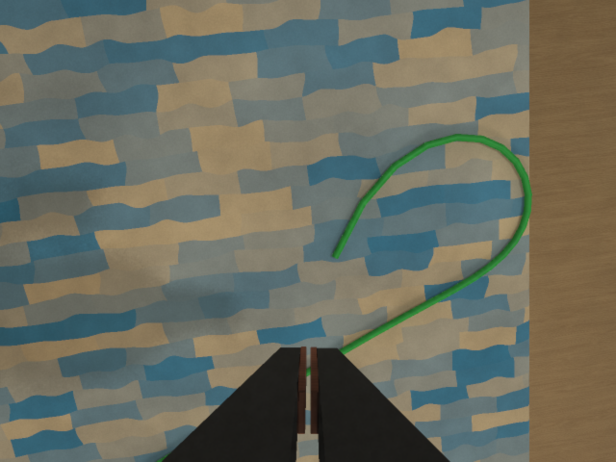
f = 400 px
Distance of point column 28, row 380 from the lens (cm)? 27.4 centimetres
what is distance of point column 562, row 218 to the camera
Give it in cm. 119.8 centimetres
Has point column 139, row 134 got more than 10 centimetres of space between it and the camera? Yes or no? yes
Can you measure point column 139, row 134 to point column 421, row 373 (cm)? 25.9 centimetres
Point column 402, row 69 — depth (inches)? 10.0 inches
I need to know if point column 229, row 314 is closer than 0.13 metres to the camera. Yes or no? no
